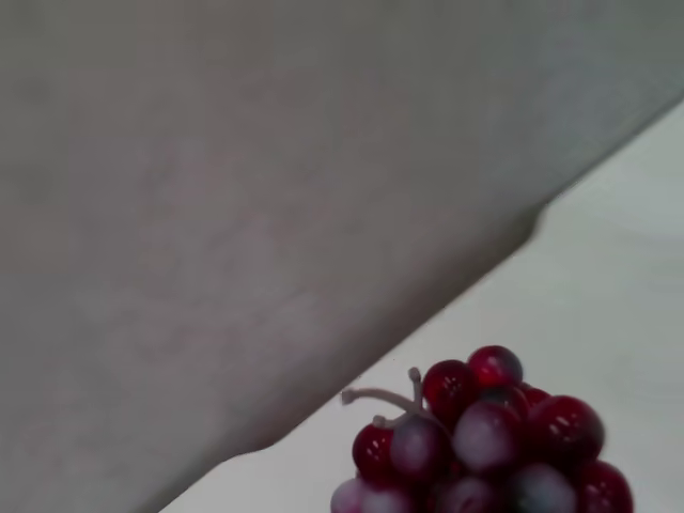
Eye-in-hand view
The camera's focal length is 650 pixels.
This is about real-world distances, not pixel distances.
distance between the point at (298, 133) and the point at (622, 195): 14 inches.
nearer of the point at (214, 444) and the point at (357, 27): The point at (357, 27).
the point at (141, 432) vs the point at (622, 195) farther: The point at (622, 195).
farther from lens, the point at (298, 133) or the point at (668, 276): The point at (668, 276).
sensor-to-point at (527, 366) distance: 22 inches.
